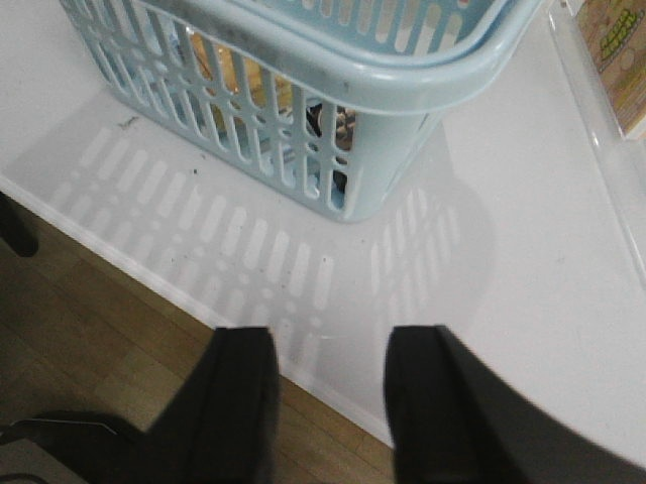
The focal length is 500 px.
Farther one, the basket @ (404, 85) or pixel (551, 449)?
the basket @ (404, 85)
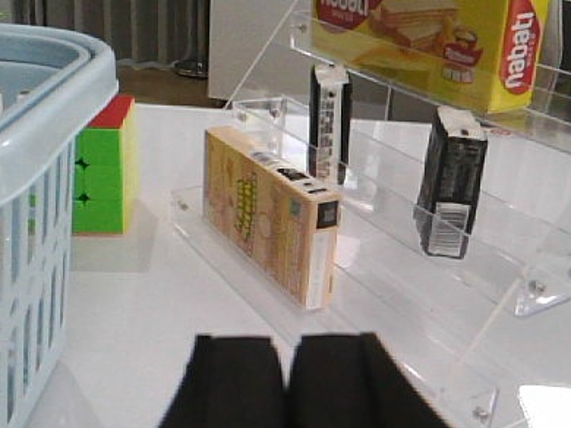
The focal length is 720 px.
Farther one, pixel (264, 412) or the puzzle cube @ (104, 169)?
the puzzle cube @ (104, 169)
